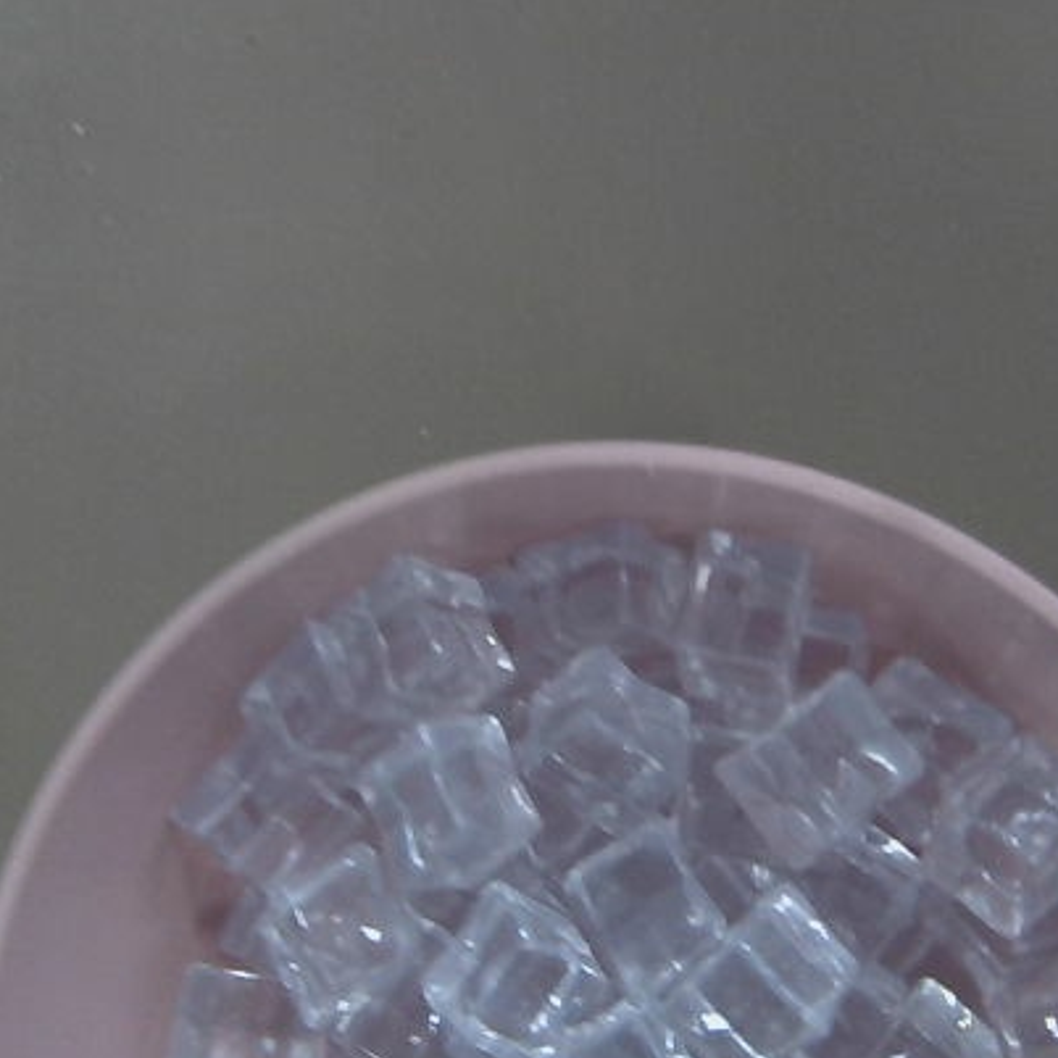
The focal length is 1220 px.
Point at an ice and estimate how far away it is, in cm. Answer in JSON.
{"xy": [811, 780], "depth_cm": 21.0}
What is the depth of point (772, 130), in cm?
28.1
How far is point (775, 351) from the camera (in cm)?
27.7
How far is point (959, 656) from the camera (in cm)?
21.1
